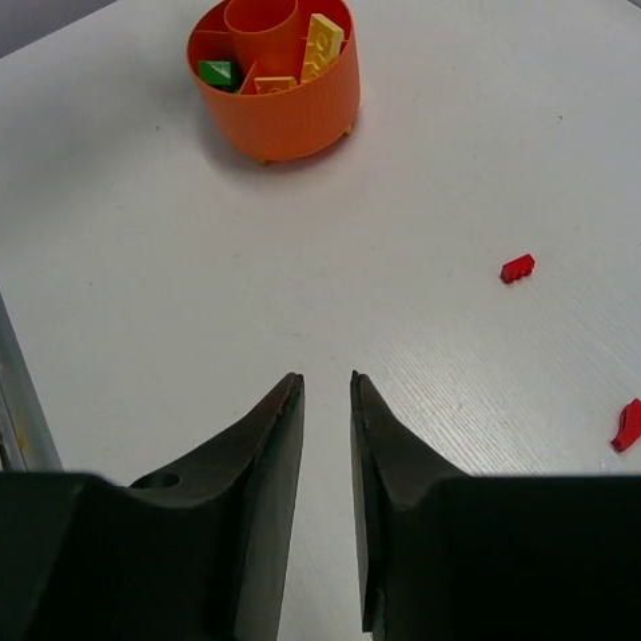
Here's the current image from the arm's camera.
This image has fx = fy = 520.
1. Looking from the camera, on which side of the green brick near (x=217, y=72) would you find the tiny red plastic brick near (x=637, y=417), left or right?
right
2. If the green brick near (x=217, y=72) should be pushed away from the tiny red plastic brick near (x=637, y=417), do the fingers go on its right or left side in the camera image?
right
